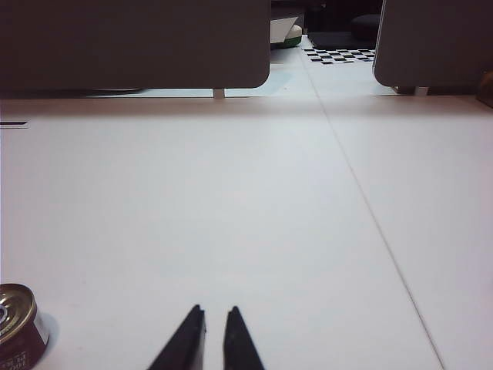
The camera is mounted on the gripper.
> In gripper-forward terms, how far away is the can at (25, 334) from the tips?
~0.07m
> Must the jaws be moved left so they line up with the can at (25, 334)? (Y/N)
Y
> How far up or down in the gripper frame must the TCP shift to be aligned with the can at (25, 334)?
down by 0.12m
